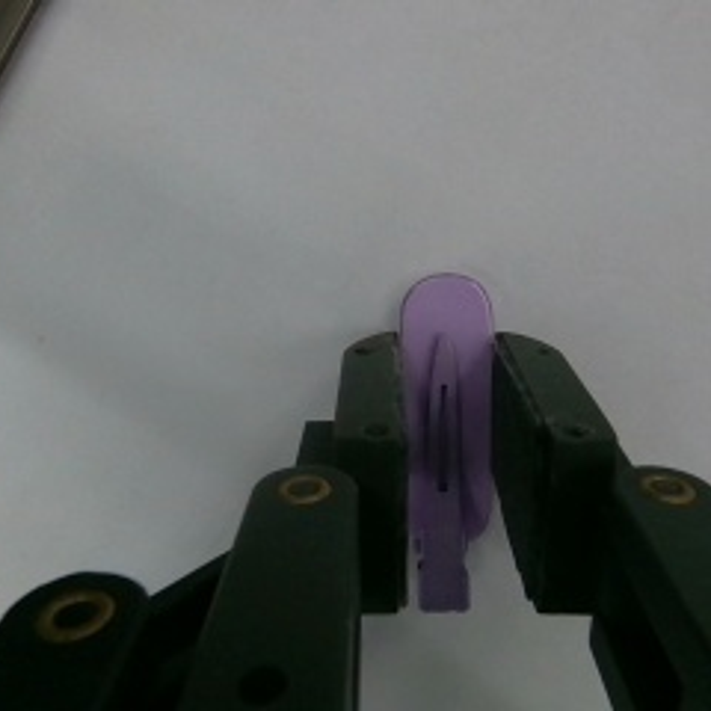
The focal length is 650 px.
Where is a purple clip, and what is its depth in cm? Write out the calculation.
Position in the image: (445, 312)
Edge pixels: (447, 276), (447, 608)
Apparent size = 608 - 276 = 332 px
Real size ≈ 4.9 cm
Distance from the camera = focal length * real size / apparent size = 650 * 4.9 / 332 = 9.6 cm
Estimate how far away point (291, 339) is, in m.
0.110
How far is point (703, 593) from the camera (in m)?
0.056
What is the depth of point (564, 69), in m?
0.106
